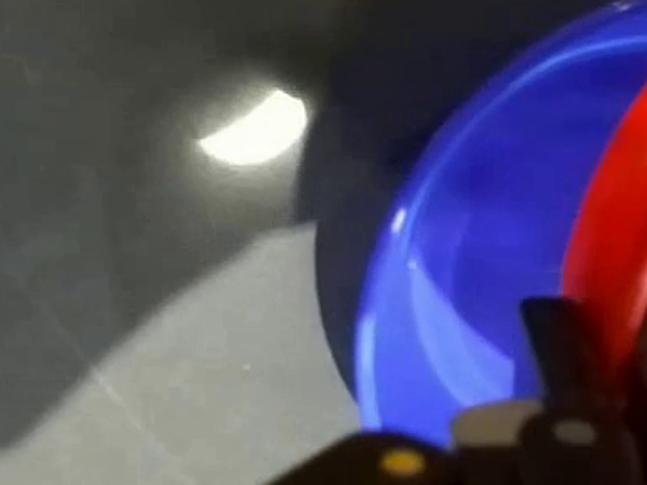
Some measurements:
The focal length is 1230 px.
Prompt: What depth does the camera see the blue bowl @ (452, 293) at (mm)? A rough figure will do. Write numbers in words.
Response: two hundred seventy-eight millimetres

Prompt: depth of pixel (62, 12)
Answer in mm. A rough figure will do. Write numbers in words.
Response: two hundred forty-nine millimetres

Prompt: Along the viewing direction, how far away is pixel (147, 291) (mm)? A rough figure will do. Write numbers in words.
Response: two hundred seventy-one millimetres

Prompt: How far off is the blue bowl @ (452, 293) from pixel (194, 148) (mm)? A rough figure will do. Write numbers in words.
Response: sixty-seven millimetres

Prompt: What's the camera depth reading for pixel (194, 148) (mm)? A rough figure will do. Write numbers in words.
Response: two hundred sixty-two millimetres

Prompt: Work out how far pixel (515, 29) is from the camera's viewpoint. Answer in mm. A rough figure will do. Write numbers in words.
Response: two hundred sixty-five millimetres

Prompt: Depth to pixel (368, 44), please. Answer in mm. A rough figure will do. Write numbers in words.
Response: two hundred sixty-one millimetres

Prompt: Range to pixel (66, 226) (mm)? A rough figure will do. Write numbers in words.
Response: two hundred sixty-three millimetres

